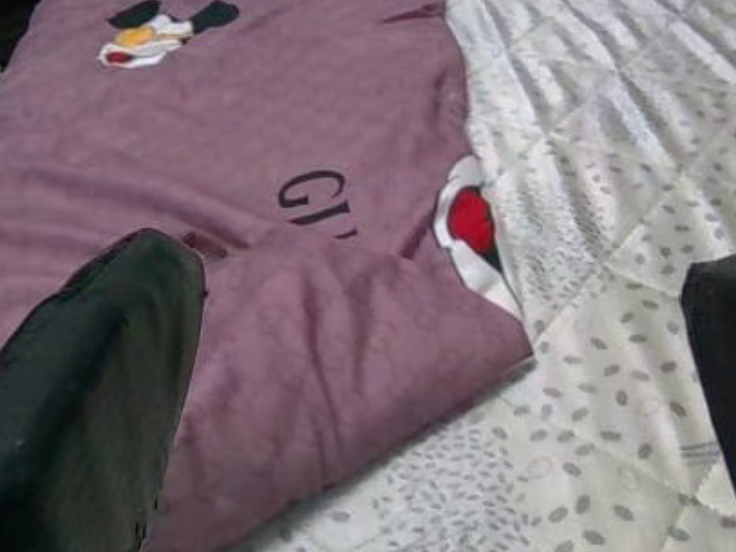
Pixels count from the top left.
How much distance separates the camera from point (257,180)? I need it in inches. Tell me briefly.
It's 19.0 inches away.
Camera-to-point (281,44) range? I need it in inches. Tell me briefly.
The depth is 24.8 inches.
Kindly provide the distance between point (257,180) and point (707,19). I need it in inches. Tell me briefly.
Somewhere around 15.2 inches.
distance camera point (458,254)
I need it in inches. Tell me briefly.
I'd say 15.1 inches.
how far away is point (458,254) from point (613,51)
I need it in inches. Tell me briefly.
Somewhere around 11.1 inches.
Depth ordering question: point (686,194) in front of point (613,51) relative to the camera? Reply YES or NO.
YES
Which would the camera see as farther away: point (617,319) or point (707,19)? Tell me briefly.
Point (707,19) sits farther back.
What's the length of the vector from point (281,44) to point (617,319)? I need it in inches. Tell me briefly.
Straight line: 15.5 inches.
